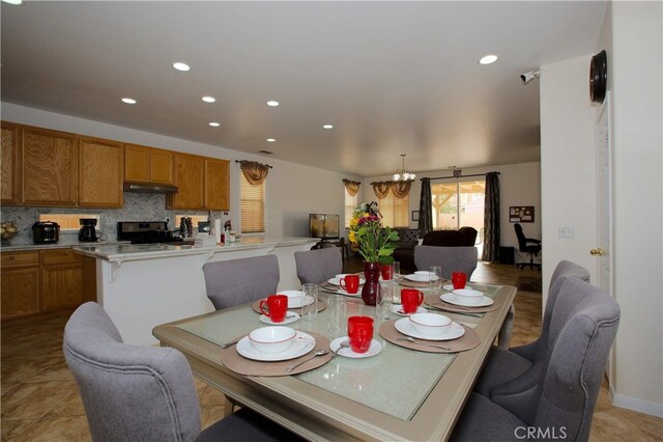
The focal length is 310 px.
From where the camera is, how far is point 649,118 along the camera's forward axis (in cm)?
184

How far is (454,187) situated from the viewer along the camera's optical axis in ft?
29.7

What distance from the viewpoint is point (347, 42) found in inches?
97.3

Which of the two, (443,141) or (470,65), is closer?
(470,65)

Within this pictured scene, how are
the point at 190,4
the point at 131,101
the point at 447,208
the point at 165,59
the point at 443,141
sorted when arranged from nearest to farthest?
the point at 190,4 < the point at 165,59 < the point at 131,101 < the point at 443,141 < the point at 447,208

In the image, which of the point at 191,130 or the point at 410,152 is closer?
the point at 191,130

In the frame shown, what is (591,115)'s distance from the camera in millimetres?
2592

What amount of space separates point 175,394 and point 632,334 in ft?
8.35

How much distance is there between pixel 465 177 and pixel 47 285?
354 inches

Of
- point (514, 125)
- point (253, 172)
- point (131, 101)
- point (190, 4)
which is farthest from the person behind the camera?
point (253, 172)

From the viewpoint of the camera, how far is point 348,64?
285 centimetres

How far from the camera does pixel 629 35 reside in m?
1.88

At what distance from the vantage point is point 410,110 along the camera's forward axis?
404 cm

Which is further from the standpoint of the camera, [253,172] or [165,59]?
[253,172]

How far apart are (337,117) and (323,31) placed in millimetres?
1977

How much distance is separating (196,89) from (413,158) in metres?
5.01

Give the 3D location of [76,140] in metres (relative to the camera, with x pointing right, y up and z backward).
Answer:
(-3.40, 1.07, -4.16)

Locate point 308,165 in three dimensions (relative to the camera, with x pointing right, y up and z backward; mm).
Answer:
(-606, 1440, -8109)

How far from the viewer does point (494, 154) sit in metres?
6.81

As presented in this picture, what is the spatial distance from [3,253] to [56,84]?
2016 millimetres

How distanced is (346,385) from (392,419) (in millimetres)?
156

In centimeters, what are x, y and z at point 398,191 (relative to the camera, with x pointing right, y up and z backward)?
(206, 91, -962)

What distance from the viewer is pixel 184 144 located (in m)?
5.63
